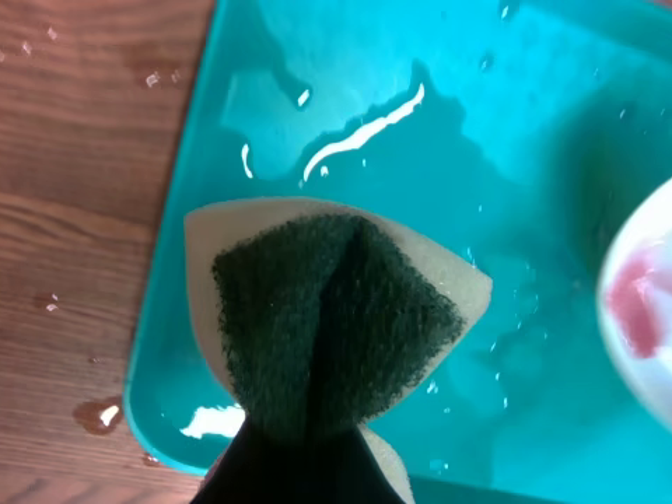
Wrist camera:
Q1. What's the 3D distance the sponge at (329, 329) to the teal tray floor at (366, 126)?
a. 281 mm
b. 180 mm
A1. b

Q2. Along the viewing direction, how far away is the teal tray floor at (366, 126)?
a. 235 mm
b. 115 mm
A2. a

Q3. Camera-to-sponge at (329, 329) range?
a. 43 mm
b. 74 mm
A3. b

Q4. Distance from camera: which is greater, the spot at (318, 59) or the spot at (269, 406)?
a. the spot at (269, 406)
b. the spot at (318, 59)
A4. b

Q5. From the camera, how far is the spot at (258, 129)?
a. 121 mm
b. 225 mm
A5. b

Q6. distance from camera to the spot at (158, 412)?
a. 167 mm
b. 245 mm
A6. b

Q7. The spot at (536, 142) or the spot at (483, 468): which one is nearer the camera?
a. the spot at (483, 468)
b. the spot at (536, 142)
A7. b

